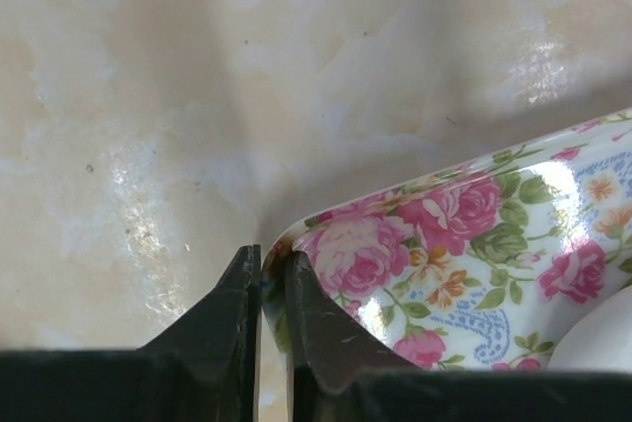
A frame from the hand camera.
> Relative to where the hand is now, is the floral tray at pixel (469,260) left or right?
Right
